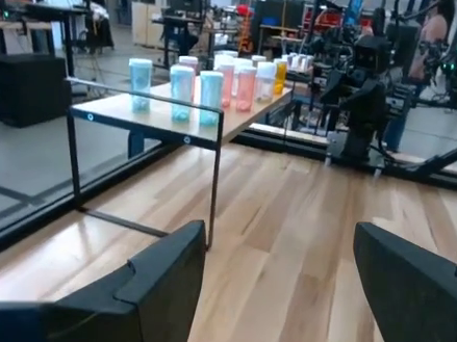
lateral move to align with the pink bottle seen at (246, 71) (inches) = 1.0 left
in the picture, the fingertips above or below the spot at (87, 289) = above
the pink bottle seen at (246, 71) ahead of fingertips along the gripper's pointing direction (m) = 0.388
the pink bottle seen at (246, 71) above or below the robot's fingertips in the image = above
